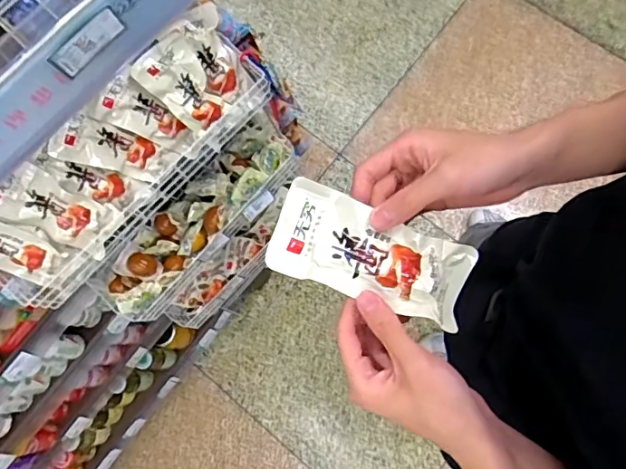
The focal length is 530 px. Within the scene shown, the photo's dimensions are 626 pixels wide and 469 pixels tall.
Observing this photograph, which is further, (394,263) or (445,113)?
(445,113)

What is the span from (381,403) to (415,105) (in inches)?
58.09

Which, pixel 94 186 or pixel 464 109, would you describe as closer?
pixel 94 186

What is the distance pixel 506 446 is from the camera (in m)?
0.375

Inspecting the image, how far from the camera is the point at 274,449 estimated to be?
5.140 feet

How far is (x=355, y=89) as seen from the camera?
1773 millimetres

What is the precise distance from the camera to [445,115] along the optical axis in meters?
1.702

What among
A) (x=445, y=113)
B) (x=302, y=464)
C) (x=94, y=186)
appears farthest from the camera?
(x=445, y=113)

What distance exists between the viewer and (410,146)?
0.401 m

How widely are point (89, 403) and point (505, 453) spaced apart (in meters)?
1.216

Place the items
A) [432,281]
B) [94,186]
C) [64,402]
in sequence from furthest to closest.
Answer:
[64,402]
[94,186]
[432,281]

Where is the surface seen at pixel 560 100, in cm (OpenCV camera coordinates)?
(79.9, -43.5, 164.7)

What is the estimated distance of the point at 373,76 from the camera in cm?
176.6

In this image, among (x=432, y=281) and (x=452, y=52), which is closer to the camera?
(x=432, y=281)

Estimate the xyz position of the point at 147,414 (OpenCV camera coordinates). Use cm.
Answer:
(-46.9, 51.1, 153.4)

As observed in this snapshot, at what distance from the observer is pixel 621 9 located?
168.2 cm

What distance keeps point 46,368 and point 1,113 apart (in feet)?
2.706

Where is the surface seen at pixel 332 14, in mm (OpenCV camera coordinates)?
(71, -765, 1824)

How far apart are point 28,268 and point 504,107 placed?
4.837ft

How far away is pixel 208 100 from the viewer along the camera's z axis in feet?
2.289

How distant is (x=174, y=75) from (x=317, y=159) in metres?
1.109

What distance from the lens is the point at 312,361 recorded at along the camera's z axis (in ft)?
5.349

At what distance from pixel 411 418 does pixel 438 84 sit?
152.5 cm
